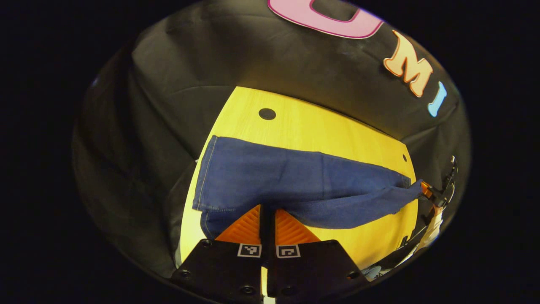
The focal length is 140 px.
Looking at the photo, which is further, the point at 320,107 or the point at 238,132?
the point at 320,107

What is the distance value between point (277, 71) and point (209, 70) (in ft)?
0.756

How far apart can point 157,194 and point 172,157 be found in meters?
0.237

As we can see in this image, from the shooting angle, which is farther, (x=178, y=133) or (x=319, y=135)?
(x=178, y=133)

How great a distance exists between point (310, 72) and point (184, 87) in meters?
0.449

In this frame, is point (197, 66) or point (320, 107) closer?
point (197, 66)

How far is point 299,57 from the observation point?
0.282m

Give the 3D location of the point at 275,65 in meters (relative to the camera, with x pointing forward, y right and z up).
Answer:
(0.326, 0.017, 0.305)

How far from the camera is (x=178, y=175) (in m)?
0.633

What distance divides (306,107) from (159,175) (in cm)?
74.3

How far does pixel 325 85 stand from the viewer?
1.201ft

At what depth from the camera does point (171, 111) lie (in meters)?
0.448

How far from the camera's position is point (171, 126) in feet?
1.673

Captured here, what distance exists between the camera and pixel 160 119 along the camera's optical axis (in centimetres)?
43.1

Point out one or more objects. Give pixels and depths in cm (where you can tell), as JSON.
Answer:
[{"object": "jeans", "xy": [295, 182]}, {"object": "yellow bench", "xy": [312, 126], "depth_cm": 43.0}]

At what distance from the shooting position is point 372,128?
51.0 cm

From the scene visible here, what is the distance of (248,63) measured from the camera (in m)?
0.327

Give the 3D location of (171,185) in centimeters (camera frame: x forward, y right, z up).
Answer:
(56.9, -53.4, -19.6)
